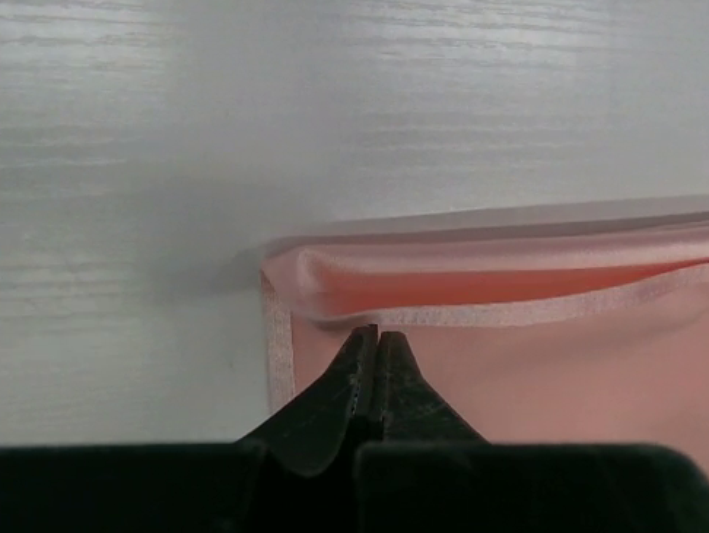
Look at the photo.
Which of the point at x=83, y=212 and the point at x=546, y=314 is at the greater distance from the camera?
point at x=546, y=314

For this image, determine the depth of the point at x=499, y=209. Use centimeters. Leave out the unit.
17.6

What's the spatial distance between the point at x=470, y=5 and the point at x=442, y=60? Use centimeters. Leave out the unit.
1.6

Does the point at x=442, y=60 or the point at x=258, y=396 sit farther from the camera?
point at x=258, y=396

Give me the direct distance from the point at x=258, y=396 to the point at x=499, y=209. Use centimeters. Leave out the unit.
9.6

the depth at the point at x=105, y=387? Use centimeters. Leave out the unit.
17.2

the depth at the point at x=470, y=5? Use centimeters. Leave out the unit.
15.1

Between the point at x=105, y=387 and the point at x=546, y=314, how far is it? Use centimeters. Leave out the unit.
14.1

